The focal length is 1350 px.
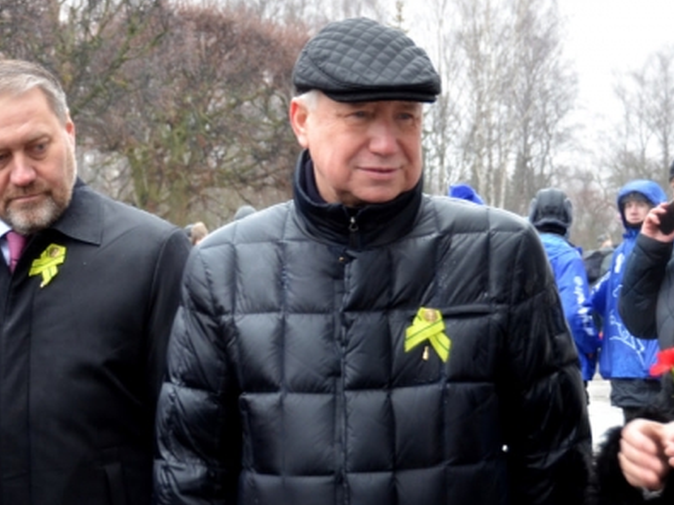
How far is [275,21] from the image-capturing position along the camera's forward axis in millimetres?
37252

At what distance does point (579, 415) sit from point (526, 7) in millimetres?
37715

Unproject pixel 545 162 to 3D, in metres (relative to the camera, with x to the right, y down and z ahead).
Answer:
(6.21, -2.67, 41.75)

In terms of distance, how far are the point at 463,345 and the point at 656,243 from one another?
4306mm

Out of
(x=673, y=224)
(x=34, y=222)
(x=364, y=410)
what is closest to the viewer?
(x=364, y=410)

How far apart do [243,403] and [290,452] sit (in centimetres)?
16

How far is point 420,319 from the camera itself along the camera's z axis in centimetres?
276

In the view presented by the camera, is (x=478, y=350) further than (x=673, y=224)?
No

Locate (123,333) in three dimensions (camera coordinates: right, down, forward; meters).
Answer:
(-0.51, 0.19, 3.22)

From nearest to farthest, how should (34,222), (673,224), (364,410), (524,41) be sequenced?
(364,410), (34,222), (673,224), (524,41)

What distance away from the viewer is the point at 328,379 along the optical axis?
274cm

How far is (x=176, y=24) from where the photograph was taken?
27496 millimetres

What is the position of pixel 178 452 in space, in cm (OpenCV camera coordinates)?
(-34, 43, 287)

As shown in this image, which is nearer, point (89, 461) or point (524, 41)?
point (89, 461)

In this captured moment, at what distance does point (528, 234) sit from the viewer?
289 cm

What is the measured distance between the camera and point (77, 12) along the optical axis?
79.3 ft

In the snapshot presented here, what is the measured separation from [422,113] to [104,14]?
22.3m

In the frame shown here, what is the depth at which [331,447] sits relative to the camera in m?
2.71

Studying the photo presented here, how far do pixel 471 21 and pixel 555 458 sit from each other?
1459 inches

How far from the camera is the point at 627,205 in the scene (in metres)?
8.53

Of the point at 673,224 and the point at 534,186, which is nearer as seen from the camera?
the point at 673,224

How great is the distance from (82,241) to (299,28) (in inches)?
1277

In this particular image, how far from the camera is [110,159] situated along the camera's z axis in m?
28.2
